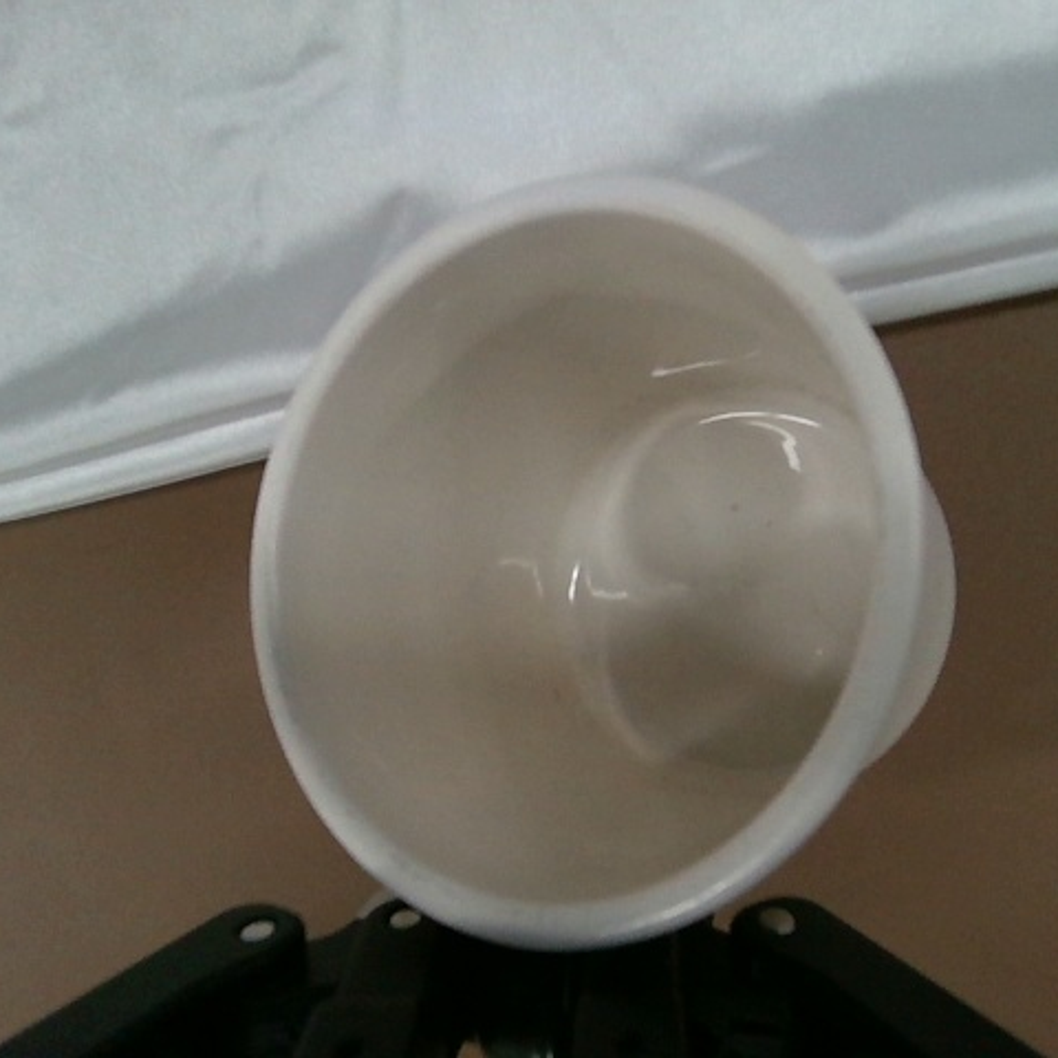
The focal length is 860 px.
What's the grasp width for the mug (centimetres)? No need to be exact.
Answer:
about 9 centimetres
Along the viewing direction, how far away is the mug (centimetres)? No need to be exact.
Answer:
about 19 centimetres
